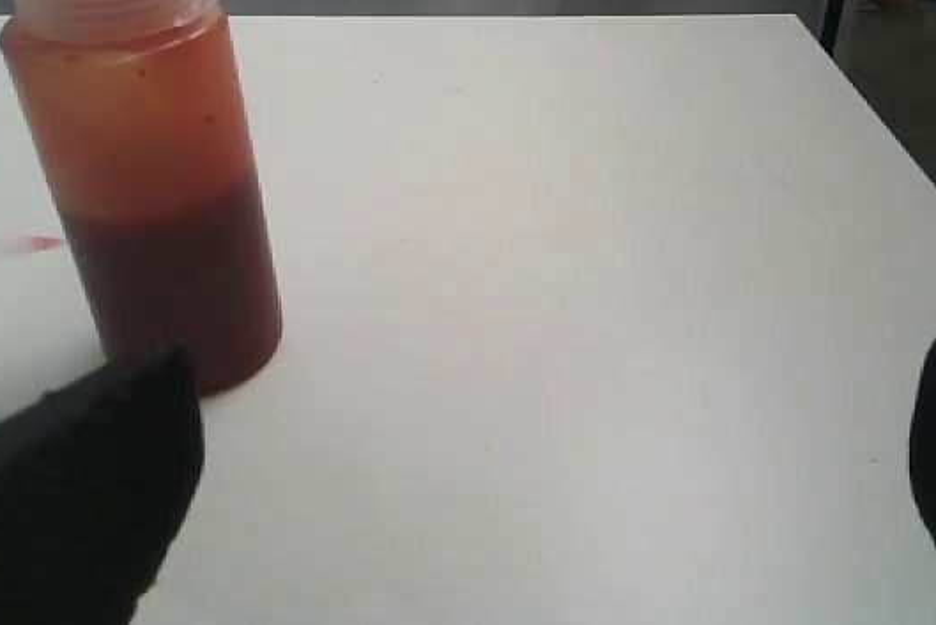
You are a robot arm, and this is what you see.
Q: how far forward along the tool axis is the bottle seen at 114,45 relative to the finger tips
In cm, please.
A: 17 cm
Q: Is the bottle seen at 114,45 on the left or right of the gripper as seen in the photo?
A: left
